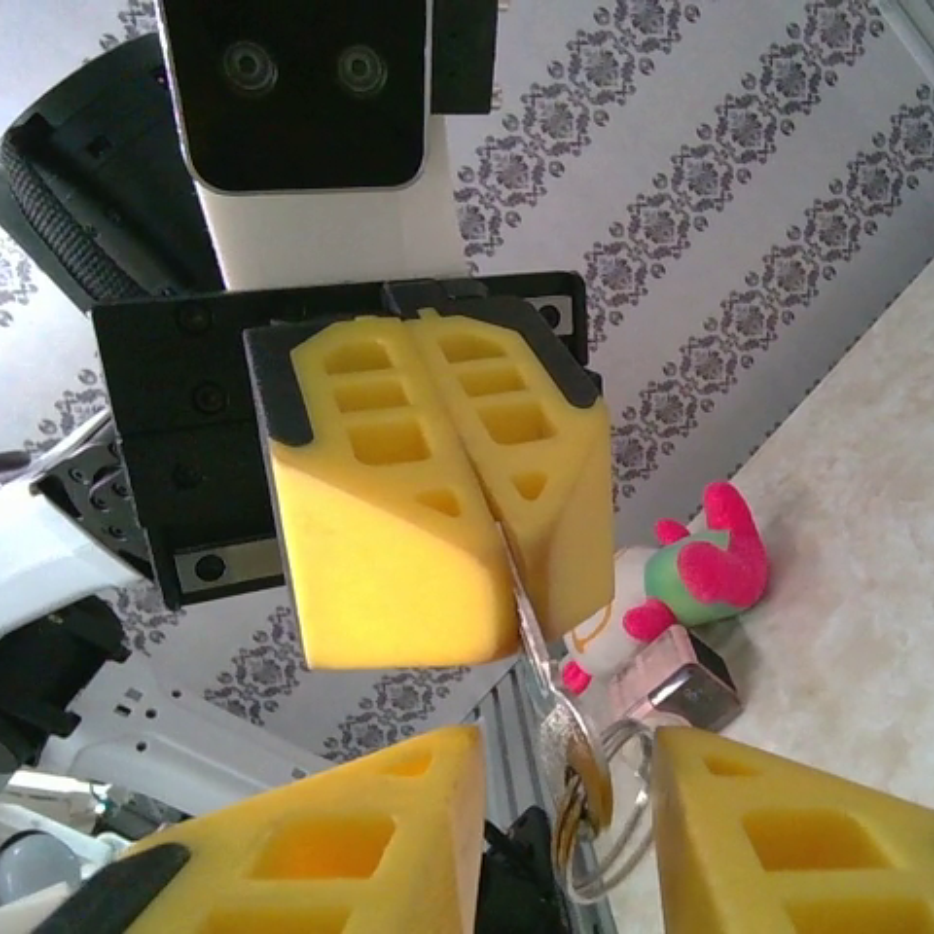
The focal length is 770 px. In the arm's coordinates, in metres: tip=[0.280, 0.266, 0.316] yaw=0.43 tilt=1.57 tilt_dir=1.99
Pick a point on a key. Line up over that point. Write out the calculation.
Key: pixel (522, 594)
Spot straight below the gripper: below the picture
Gap right in the picture: about 0.009 m
Gap up in the picture: about 0.010 m
Picture right, in the arm's axes = (cos(yaw), sin(yaw)) = (cos(0.43), sin(0.43)) = (0.909, 0.417)
Picture up, in the arm's axes = (-sin(yaw), cos(yaw)) = (-0.417, 0.909)
Move = gap right * picture right + gap up * picture up = 0.009 * (0.909, 0.417) + 0.010 * (-0.417, 0.909) = (0.004, 0.013) m
New position = tip + move = (0.280, 0.266) + (0.004, 0.013) = (0.284, 0.279) m
Length of the move = sqrt(0.004^2 + 0.013^2) = 0.014 m
Already lined up (within 0.02 m)? 0.014 < 0.02, so yes
